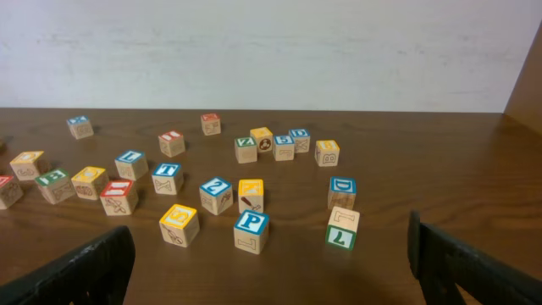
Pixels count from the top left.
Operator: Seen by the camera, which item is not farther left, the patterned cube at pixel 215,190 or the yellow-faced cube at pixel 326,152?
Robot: The yellow-faced cube
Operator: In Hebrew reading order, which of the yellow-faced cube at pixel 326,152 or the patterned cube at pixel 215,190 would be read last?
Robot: The patterned cube
